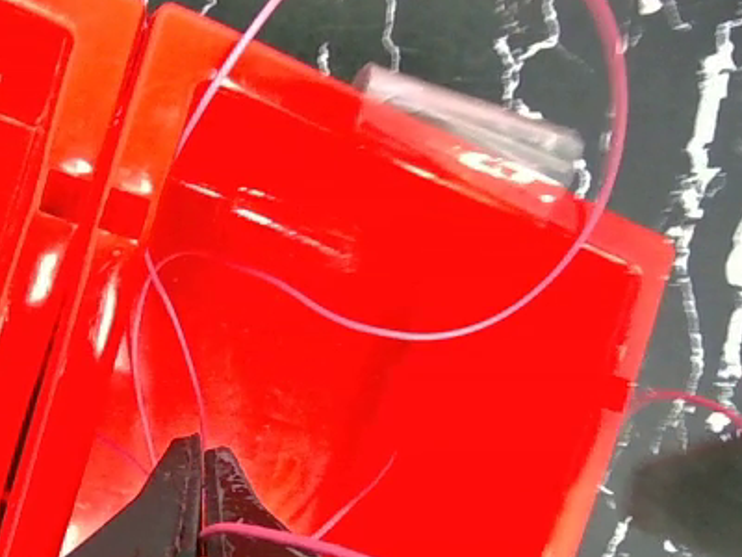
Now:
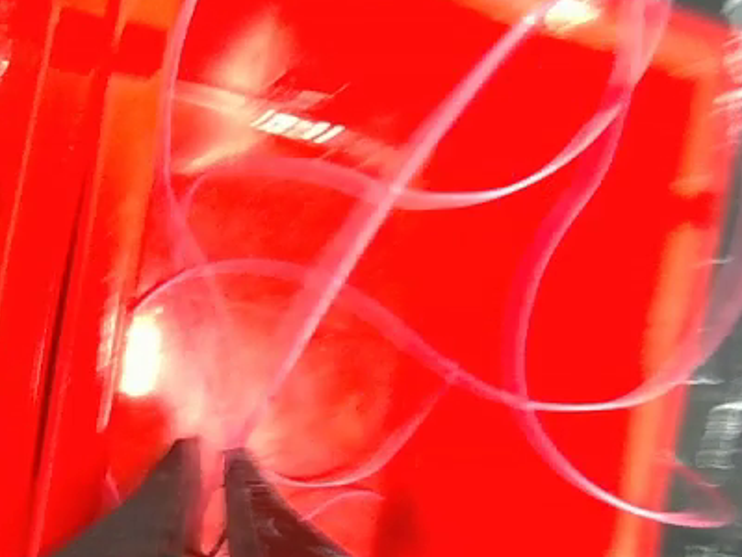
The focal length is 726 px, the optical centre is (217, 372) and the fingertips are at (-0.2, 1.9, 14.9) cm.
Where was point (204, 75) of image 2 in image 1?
[191, 174]
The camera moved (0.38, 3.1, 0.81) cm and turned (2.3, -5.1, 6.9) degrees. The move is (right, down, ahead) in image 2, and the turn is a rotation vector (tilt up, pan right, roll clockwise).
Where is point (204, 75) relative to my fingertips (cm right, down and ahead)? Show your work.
In image 1: (191, 174)
Lens distortion: small
With the camera's turn undone = (191, 174) rotated by (-2.3, 5.1, -6.9) degrees = (234, 206)
Parallax in y = 206 − 75 = 131 px
Pixels from centre = 206 − 372 = -166 px
Depth = (focal length × move down − pixels from centre × move ahead) / parallax = (726 × 3.1 − (-166) × 0.81) / 131 = (2250.6 − (-134.46)) / 131 = 2385.06 / 131 = 18.2 cm
Right of the camera = (x − centre x) × depth / focal length = (204 − 217) × 18.2 / 726 = -0.3 cm
Down from the camera = (y − centre y) × depth / focal length = (75 − 372) × 18.2 / 726 = -7.4 cm
From the fingertips = (right, down, depth) − fingertips = (-0.3, -7.4, 18.2) − (-0.2, 1.9, 14.9) = (-0.1, -9.3, 3.3) cm
Would the fingertips close on that exact spot? no
